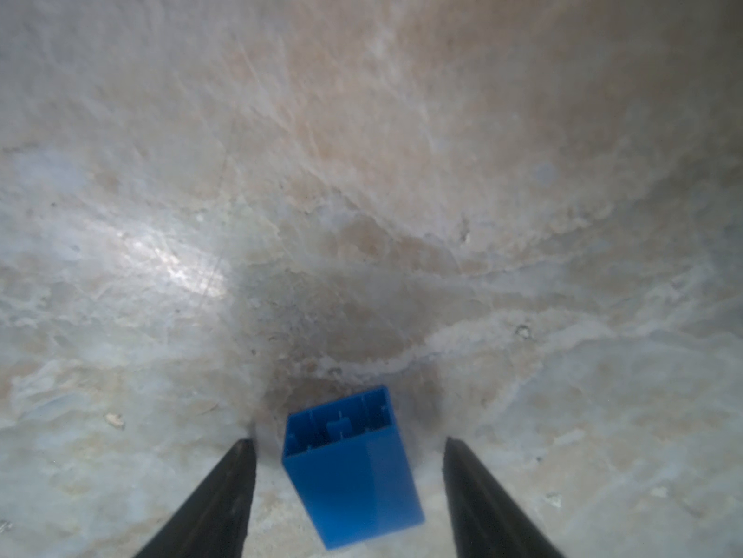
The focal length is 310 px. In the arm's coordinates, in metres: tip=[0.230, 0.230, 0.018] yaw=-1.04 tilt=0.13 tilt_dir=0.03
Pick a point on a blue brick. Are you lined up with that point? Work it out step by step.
Blue brick: at (351, 478)
Going straight down, the gripper lands at: (346, 457)
Error right in the image ~ 0.001 m
Error up in the image ~ 0.003 m
Image right, in the arm's axes = (cos(yaw), sin(yaw)) = (cos(-1.04), sin(-1.04)) = (0.506, -0.862)
Image up, in the arm's axes = (-sin(yaw), cos(yaw)) = (0.862, 0.506)
Move = error right * image right + error up * image up = 0.001 * (0.506, -0.862) + 0.003 * (0.862, 0.506) = (0.003, 0.001) m
Goal = tip + move = (0.230, 0.230) + (0.003, 0.001) = (0.233, 0.231) m
Length of the move = sqrt(0.003**2 + 0.001**2) = 0.003 m
Lined up (within 0.02 m)? 0.003 < 0.02, so yes
